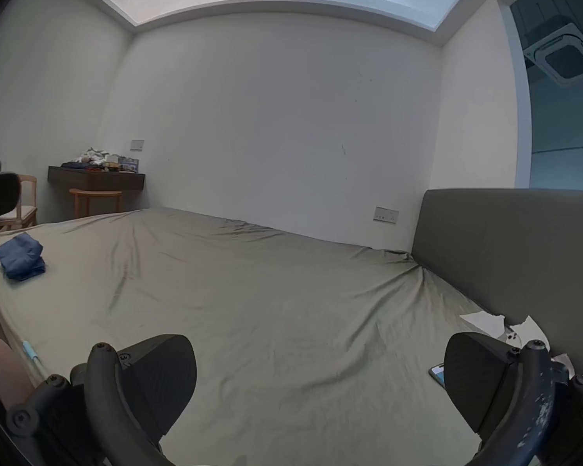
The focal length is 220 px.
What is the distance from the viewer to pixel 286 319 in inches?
17.45

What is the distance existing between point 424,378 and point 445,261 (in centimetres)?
87.9

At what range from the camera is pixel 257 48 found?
50.22 inches

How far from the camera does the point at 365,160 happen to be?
1.395 metres

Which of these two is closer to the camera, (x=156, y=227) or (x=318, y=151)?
(x=156, y=227)

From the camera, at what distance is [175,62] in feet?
4.391

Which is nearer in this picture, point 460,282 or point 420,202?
point 460,282

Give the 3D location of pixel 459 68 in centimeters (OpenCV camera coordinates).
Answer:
(105.1, -109.3, 87.8)

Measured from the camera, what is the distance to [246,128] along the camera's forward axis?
142.5 centimetres

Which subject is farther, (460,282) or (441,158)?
(441,158)

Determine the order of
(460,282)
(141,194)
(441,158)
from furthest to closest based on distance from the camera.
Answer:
(141,194) → (441,158) → (460,282)

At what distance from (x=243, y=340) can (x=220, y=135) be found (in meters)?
1.467

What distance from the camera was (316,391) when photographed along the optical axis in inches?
10.63

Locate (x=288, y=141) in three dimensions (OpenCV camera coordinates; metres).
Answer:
(-0.030, -0.615, 1.420)

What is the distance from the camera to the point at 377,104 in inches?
51.08

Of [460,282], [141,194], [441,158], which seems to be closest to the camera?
[460,282]

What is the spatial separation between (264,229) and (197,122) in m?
1.023

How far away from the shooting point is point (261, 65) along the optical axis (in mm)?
1309

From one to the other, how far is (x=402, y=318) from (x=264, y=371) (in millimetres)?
351

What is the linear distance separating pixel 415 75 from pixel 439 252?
1.326m

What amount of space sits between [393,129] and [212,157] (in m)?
1.299

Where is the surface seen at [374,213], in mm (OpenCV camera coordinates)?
(577, -139, 1465)

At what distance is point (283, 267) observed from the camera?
0.708 meters
